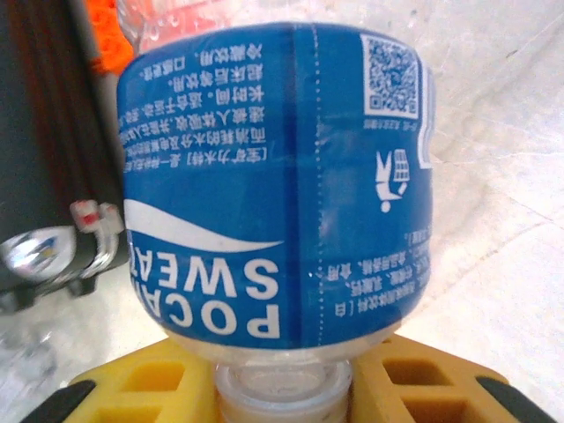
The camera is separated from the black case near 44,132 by 14 centimetres.
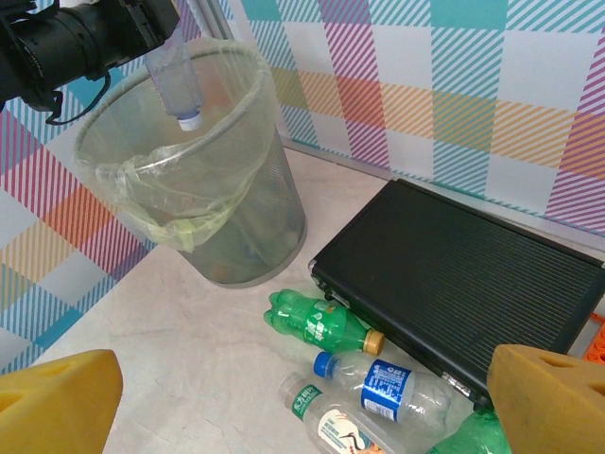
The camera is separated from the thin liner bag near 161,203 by 40 centimetres.
